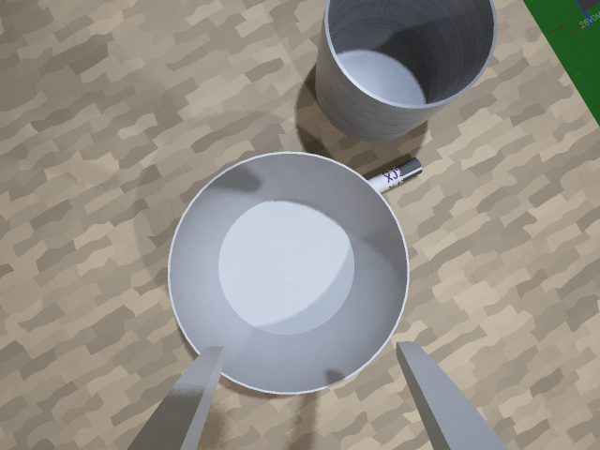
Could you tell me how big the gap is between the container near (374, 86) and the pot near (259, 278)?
0.039 meters.
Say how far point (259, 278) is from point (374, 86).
0.188 meters.
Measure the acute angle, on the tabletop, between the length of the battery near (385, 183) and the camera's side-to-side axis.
27°.
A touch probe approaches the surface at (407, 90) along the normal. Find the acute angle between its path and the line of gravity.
0°.
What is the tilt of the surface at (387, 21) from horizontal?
86°.
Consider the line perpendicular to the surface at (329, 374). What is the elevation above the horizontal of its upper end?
8°.
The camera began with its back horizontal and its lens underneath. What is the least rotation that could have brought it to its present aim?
5°.
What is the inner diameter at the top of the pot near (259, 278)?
0.152 meters.
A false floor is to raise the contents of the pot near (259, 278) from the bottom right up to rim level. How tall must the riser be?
0.071 meters.
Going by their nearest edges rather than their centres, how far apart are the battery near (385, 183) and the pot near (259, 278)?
0.025 meters.
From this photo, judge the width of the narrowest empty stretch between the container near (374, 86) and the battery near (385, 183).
0.021 meters.
